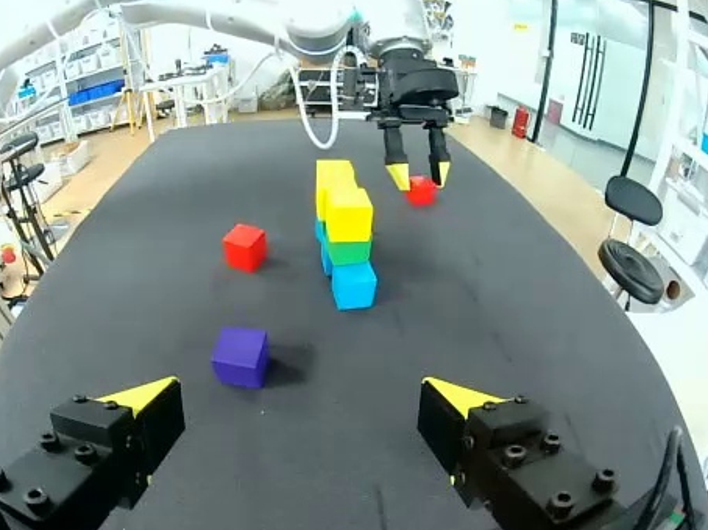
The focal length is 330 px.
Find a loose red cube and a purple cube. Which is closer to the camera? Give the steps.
Loose red cube: at (244, 247), depth ≈ 28.8 cm
Purple cube: at (242, 354), depth ≈ 20.0 cm
Comparison: 20.0 < 28.8
Closer: purple cube
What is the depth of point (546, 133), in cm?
336.1
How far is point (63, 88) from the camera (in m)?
3.035
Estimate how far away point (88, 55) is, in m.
2.904
